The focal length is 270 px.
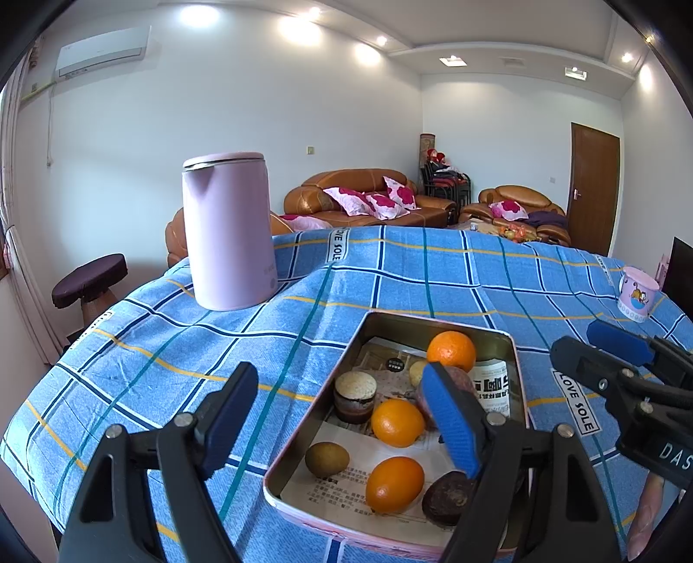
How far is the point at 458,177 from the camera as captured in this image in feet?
11.269

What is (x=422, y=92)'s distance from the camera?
3.488 meters

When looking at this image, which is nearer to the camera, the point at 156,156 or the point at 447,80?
the point at 156,156

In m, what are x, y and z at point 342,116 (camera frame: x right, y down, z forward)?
(0.039, -2.130, 2.608)

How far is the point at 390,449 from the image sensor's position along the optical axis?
172mm

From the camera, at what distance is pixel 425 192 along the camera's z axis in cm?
387.3

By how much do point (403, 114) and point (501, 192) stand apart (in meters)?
1.922

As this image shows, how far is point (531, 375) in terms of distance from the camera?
0.711 feet

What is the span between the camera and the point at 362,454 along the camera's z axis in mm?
170

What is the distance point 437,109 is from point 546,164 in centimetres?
202.8

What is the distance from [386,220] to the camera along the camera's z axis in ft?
7.775

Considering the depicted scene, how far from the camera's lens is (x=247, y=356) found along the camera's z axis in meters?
0.265

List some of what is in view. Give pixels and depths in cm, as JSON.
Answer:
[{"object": "tin tray", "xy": [438, 323], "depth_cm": 24.2}, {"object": "blue checked worktop", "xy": [390, 277], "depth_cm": 40.0}]

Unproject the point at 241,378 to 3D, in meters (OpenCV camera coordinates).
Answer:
(-0.038, 0.032, 0.096)

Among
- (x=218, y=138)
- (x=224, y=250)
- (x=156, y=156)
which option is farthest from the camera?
(x=218, y=138)

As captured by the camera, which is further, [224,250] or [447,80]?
[447,80]

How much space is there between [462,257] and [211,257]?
1.321ft

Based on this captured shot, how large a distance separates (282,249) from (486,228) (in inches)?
80.67
